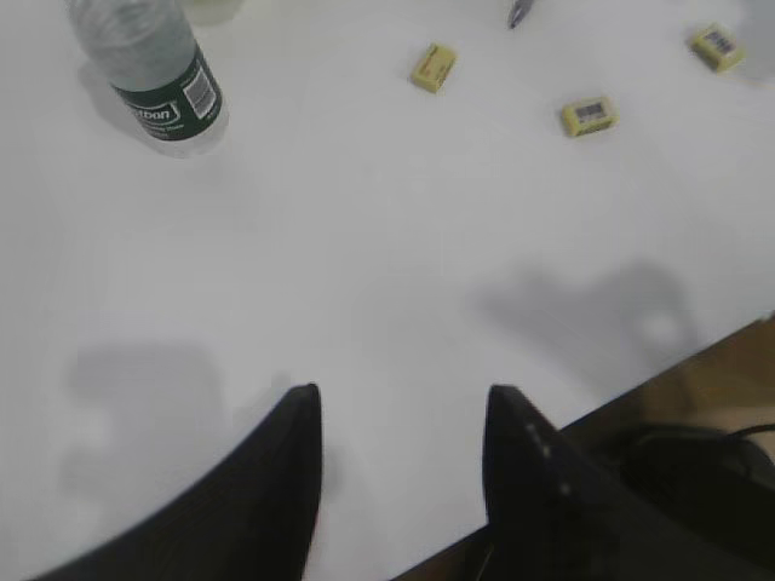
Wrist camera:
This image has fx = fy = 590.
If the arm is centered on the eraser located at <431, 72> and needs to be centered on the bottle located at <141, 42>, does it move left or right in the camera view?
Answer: left
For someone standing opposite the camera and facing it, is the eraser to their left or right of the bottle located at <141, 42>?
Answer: left
